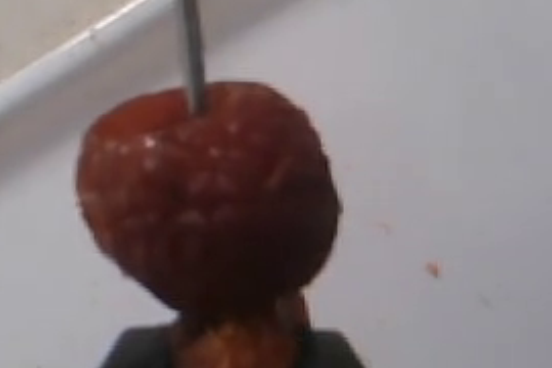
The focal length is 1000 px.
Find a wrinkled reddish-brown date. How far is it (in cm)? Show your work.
Location: (213, 205)
Opposite edges: (91, 227), (330, 174)
Apparent span = sqrt((330 - 91)^2 + (227 - 174)^2) = 245 px
Actual span ≈ 2.7 cm
Depth = focal length * actual span / apparent span = 1000 * 2.7 / 245 = 11.0 cm
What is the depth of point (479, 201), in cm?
23.4
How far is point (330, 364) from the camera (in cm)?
10.5
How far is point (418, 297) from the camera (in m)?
0.24
